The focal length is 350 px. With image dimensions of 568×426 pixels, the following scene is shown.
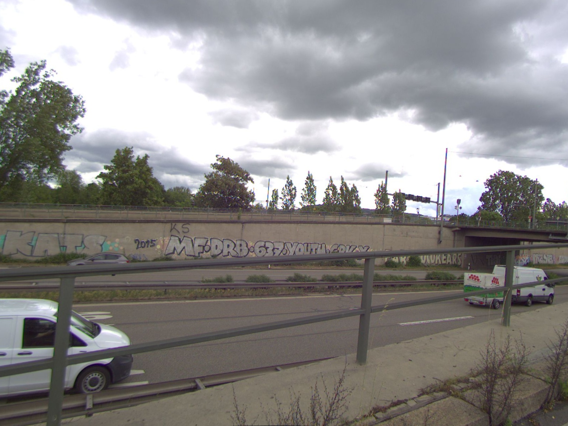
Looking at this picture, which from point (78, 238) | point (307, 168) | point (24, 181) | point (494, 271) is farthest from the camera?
point (307, 168)

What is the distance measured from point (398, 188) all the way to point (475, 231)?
1565cm

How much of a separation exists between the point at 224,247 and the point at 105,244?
1104 centimetres

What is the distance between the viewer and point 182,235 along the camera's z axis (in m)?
33.4

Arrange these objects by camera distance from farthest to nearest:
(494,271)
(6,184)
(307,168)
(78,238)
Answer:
(307,168), (6,184), (78,238), (494,271)

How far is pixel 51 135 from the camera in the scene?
119 ft

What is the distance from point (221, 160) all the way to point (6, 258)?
25.6m

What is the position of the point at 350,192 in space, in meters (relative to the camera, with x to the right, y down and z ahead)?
(11.72, -3.52, 62.05)

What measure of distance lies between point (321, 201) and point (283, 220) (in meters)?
29.6

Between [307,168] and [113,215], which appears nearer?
[113,215]

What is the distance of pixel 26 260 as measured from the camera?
26616mm

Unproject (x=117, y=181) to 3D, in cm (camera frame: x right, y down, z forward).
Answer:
(-1899, -348, 3943)

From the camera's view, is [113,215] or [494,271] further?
[113,215]

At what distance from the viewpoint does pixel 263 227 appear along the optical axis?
38510mm

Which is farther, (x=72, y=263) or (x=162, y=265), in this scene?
(x=162, y=265)

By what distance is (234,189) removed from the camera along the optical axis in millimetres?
45008

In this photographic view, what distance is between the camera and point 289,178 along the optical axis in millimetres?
62052

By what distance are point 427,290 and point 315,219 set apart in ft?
56.7

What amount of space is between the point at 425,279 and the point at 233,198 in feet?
84.6

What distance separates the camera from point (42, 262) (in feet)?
85.3

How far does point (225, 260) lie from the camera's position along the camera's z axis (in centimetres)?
3562

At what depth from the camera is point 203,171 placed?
47.2 m

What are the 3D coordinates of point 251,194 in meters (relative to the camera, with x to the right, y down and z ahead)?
(-4.44, -2.44, 47.34)
